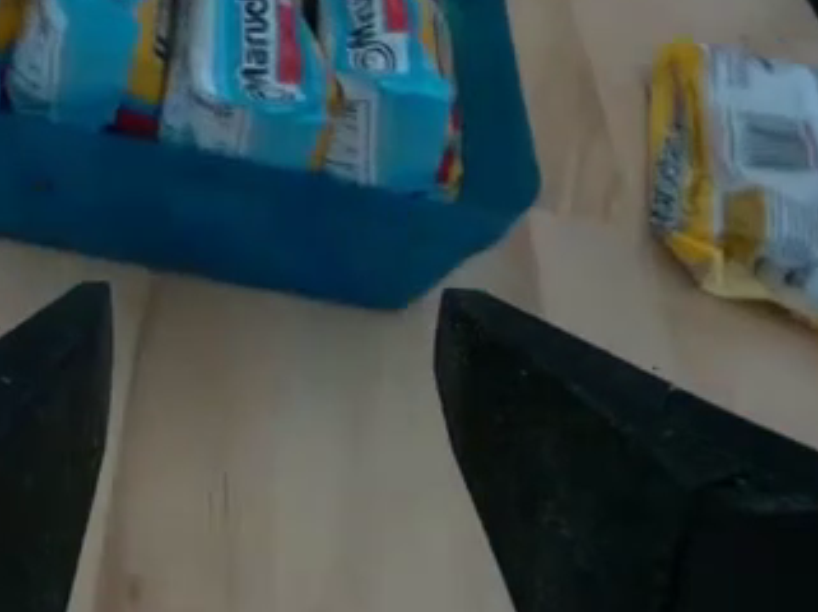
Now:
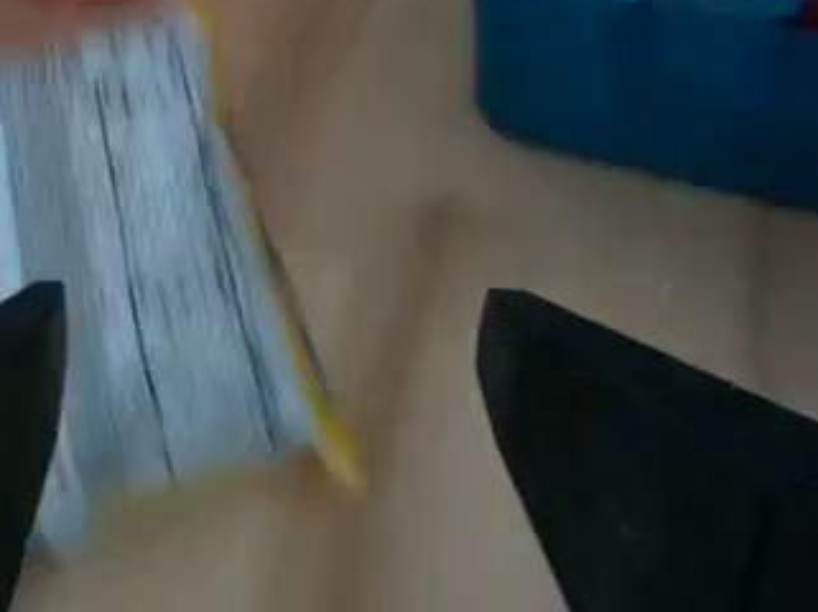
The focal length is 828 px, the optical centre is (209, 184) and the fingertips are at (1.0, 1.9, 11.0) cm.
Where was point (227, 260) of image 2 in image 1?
out of view
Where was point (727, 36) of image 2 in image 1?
[75, 140]
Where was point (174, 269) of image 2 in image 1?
out of view
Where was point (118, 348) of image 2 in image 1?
out of view
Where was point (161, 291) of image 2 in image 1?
out of view
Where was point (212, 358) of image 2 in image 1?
out of view
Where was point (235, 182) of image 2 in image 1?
out of view
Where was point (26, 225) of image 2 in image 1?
out of view
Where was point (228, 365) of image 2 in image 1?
out of view
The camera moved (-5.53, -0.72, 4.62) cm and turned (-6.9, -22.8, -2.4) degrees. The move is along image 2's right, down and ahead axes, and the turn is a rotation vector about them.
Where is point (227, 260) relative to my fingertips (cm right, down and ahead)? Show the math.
Same point in image 1: out of view, so can't triangulate
Depth by eye ~ 18.7 cm
Right of the camera = (x - centre x) * depth / focal length = (227 - 209) * 18.7 / 828 = 0.4 cm
Down from the camera = (y - centre y) * depth / focal length = (260 - 184) * 18.7 / 828 = 1.7 cm
From the fingertips = (right, down, depth) - fingertips = (0.4, 1.7, 18.7) - (1.0, 1.9, 11.0) = (-0.6, -0.2, 7.7) cm
Between the fingers? no
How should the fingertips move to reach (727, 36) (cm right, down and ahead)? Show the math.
Same point in image 1: (75, 140)
Lens distortion: small
With the camera's turn undone = (75, 140) rotated by (6.9, 22.8, 2.4) degrees = (414, 37)
Parallax in x = 414 - 727 = -313 px
Pixels from centre = 414 - 209 = 205 px
Depth = (focal length * move right - pixels from centre * move ahead) / parallax = (828 * (-5.53) - 205 * 4.62) / (-313) = (-4578.84 - 947.1) / (-313) = -5525.94 / (-313) = 17.7 cm
Right of the camera = (x - centre x) * depth / focal length = (727 - 209) * 17.7 / 828 = 11.1 cm
Down from the camera = (y - centre y) * depth / focal length = (36 - 184) * 17.7 / 828 = -3.2 cm
From the fingertips = (right, down, depth) - fingertips = (11.1, -3.2, 17.7) - (1.0, 1.9, 11.0) = (10.1, -5.1, 6.7) cm
Between the fingers? no
